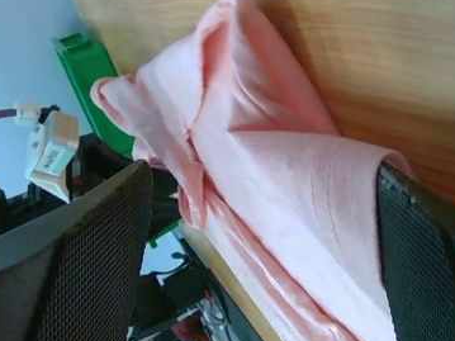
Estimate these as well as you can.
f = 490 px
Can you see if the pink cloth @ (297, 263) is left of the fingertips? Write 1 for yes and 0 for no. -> 0
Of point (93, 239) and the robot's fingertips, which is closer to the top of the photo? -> the robot's fingertips
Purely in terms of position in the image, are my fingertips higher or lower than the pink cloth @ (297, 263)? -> higher
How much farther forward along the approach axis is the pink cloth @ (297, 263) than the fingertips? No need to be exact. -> 0.05 m
